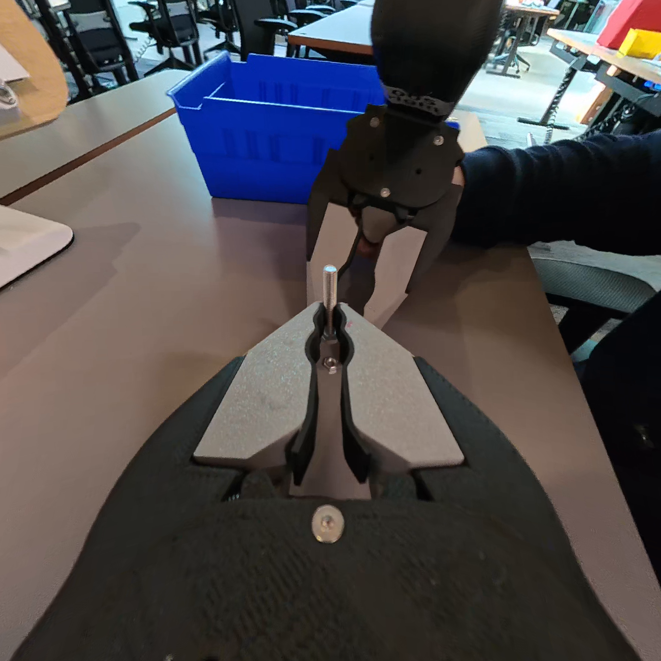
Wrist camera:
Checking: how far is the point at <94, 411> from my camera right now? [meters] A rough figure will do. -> 0.18 meters
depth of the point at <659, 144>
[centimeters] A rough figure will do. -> 25 centimeters
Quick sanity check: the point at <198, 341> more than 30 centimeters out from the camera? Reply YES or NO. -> NO
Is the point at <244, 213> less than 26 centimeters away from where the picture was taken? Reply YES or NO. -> NO
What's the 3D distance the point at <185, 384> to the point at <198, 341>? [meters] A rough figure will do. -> 0.04 meters
